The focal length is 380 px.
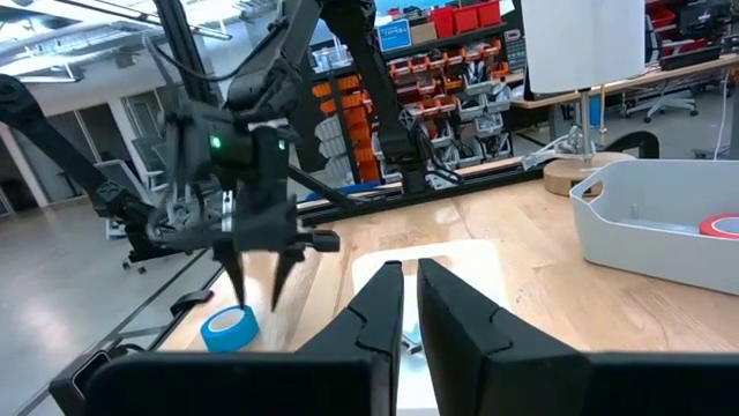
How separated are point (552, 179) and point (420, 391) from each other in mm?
468

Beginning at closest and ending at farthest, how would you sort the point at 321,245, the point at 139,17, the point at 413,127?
the point at 321,245, the point at 413,127, the point at 139,17

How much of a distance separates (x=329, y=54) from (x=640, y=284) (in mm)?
2974

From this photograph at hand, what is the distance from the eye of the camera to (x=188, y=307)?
1.854 feet

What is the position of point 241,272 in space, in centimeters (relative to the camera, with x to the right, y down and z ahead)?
(-14.7, 6.8, 42.9)

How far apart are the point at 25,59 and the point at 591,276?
6055 mm

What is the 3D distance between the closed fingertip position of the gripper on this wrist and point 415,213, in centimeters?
61.0

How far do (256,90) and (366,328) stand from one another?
390mm

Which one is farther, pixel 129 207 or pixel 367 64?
pixel 129 207

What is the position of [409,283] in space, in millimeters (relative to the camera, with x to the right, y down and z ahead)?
(39, 72, 380)

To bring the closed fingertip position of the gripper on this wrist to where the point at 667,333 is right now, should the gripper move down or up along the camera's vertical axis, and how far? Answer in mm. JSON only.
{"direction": "down", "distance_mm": 81}

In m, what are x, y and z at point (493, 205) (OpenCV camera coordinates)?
(0.215, -0.012, 0.658)

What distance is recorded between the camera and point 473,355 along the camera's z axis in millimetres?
62

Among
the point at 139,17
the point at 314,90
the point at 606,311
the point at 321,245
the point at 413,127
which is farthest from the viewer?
the point at 139,17

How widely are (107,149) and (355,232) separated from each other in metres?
5.053

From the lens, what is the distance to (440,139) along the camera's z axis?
96.89 inches

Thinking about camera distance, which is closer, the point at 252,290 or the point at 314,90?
the point at 252,290

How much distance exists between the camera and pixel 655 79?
233.6 centimetres

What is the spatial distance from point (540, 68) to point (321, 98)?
264.1 cm

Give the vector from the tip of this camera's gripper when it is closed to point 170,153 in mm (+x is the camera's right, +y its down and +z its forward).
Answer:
(-202, -75, 247)

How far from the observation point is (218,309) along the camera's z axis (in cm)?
53.8

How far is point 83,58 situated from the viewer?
14.367 feet

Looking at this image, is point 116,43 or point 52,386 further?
point 116,43

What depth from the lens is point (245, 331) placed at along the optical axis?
0.436m

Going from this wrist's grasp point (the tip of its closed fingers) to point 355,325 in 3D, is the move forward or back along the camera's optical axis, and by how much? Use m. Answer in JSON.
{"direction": "back", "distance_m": 0.042}

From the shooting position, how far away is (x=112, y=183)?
2.577ft

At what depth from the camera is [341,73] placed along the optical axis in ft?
9.379
